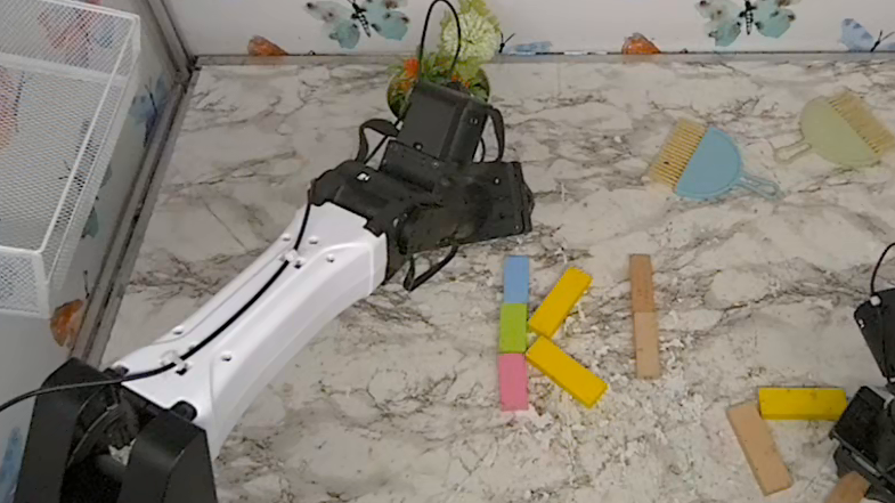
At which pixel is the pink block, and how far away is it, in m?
(512, 372), 0.931 m
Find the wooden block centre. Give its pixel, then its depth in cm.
(766, 463), 86.7 cm
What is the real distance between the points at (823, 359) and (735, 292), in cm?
12.0
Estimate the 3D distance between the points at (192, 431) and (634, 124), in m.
0.803
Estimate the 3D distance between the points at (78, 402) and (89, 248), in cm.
70.5
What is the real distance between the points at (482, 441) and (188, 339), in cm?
47.3
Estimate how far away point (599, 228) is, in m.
1.059
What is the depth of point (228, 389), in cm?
47.0
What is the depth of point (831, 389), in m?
0.915
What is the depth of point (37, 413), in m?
0.443
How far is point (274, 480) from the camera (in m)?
0.864
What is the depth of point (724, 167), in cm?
111.1
